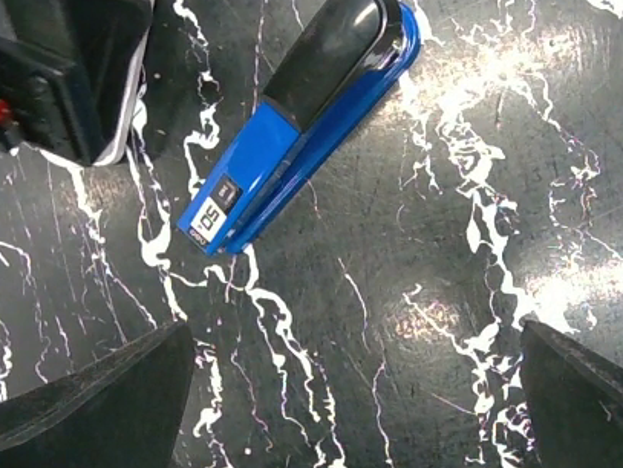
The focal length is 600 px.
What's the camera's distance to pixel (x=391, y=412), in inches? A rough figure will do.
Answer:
13
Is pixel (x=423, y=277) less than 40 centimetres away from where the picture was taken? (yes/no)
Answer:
yes
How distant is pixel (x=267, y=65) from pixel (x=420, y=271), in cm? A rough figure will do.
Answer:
13
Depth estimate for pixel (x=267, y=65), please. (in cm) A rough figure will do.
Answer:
31
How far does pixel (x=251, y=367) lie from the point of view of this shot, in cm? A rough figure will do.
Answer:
34
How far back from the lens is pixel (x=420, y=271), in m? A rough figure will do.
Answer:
0.31
